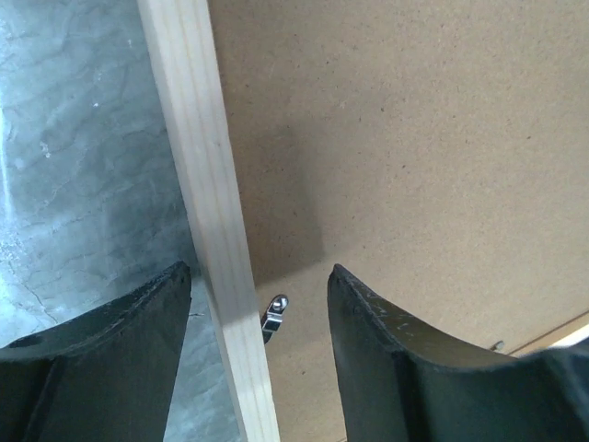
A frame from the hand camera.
Laterally, the metal clip seen at (273,315) lies away from the gripper tips by 0.6 centimeters to the right.
For alignment with the brown backing board seen at (446,123), the direction of travel is right.
To center on the wooden strip seen at (176,20), the arm must translate left.
The remaining forward travel before the fingers are even with the wooden strip seen at (176,20) is 2.7 centimeters.
